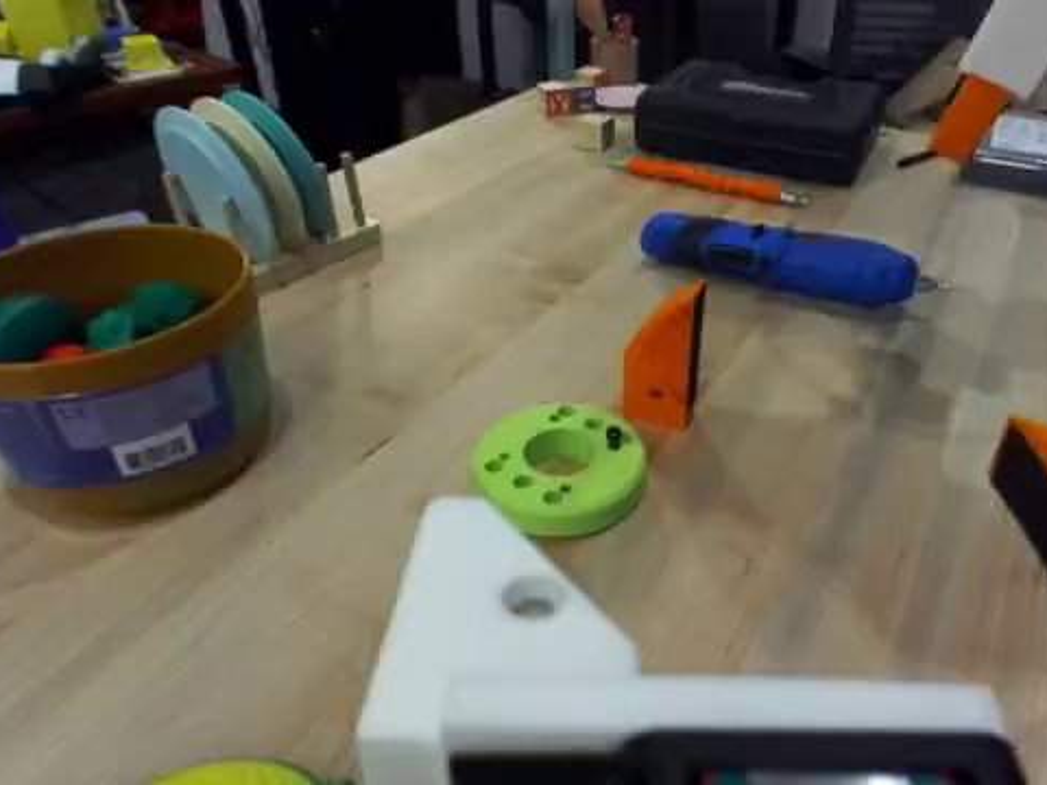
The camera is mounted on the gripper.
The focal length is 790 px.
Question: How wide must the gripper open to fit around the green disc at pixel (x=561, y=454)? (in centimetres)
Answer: 8.6

